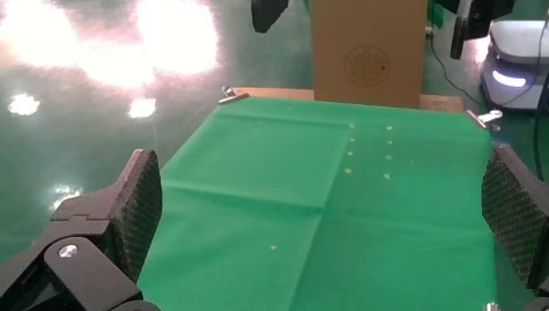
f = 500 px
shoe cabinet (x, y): not in this picture
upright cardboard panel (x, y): column 366, row 51
